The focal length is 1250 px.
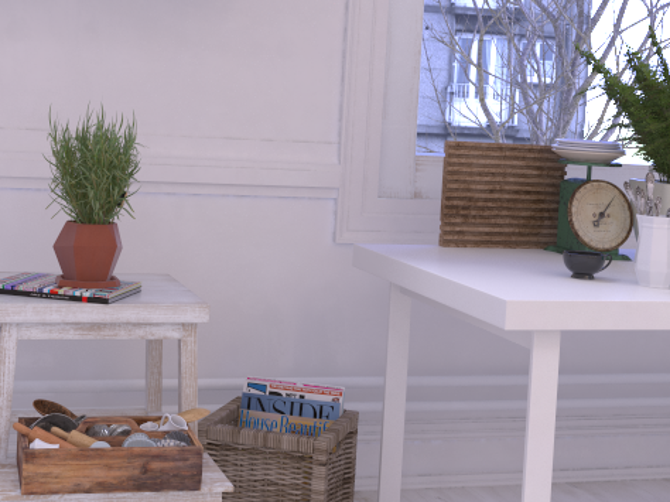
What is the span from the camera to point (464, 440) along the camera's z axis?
3216 millimetres

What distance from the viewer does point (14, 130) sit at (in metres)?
2.76

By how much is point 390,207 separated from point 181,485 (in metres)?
1.12

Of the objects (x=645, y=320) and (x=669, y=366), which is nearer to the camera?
(x=645, y=320)

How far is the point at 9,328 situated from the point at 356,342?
1056 millimetres

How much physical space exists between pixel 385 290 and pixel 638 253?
0.88m

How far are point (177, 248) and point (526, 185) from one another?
2.67ft

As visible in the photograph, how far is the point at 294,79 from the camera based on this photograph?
2959 millimetres

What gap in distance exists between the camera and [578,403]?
3.24 m

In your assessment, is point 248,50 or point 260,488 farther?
point 248,50

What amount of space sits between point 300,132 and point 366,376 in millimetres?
609

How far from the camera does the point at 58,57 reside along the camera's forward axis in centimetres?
277

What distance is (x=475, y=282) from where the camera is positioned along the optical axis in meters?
2.26

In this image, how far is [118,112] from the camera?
2833 mm

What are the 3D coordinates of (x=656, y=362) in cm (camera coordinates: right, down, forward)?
(85, 29, 338)

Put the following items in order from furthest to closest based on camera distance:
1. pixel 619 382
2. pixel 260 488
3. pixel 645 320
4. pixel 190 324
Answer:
pixel 619 382 → pixel 260 488 → pixel 190 324 → pixel 645 320

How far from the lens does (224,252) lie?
2.96 m

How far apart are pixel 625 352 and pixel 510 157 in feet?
2.59

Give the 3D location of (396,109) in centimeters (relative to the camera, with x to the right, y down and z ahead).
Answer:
(15, -35, 309)

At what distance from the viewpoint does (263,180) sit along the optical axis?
9.65 ft

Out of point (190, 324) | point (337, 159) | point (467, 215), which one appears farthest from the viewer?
point (337, 159)

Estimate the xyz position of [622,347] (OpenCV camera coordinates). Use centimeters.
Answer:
(75, 25, 334)

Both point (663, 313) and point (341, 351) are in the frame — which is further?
point (341, 351)
